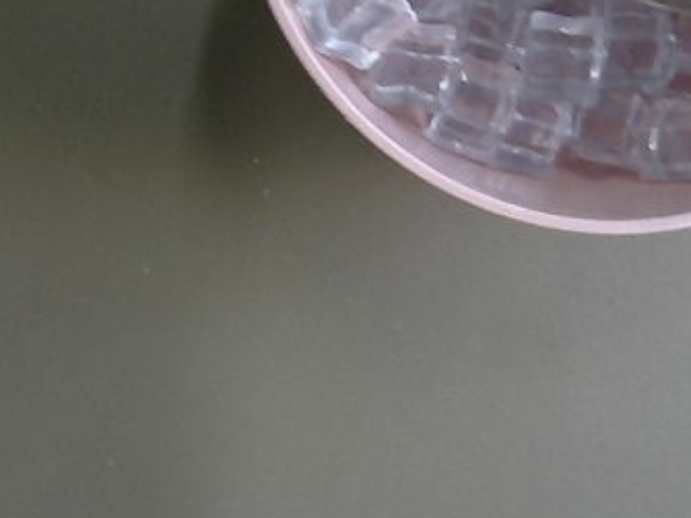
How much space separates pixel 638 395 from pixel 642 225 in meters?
0.121

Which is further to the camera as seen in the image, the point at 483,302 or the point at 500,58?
the point at 483,302

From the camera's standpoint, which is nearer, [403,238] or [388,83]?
[388,83]

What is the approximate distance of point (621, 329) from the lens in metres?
0.347

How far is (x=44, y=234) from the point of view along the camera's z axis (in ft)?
1.101

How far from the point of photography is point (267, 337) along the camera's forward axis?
13.45 inches

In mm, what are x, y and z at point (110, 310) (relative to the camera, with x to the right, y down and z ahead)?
(-81, 18, 339)

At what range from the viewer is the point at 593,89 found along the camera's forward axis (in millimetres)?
286

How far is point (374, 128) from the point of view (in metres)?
0.246

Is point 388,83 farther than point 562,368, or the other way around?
point 562,368

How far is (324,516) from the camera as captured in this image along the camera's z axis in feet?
1.139

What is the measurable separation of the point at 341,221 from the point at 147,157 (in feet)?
0.232

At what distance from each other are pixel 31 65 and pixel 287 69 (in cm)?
8.7

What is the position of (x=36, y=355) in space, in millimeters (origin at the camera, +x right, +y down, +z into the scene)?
(-106, 33, 339)

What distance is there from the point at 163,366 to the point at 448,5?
0.521ft

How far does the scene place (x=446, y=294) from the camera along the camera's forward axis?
0.343 meters

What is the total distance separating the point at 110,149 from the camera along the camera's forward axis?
0.334 m

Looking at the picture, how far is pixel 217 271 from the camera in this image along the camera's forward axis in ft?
1.112

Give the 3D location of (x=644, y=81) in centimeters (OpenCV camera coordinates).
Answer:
(9.1, -5.4, 28.3)

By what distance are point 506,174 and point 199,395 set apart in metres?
0.136
